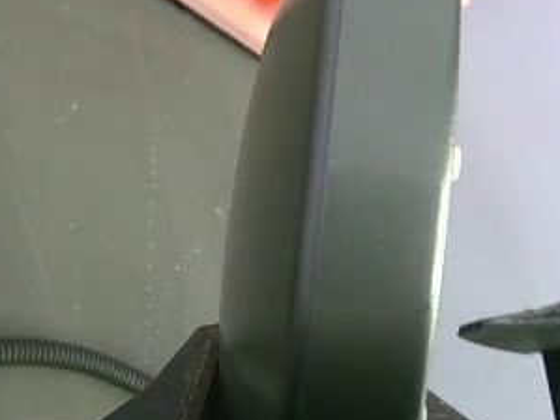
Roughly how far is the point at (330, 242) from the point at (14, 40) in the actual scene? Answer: Estimated: 38.9 centimetres.
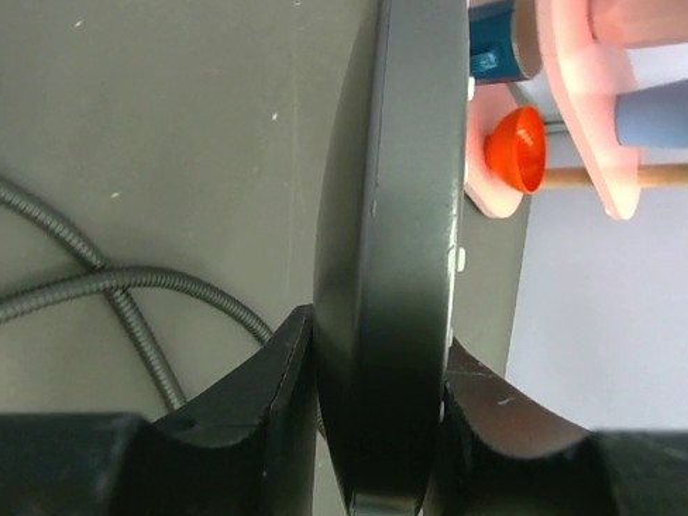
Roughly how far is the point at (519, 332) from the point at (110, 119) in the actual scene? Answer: Estimated: 75.8 centimetres.
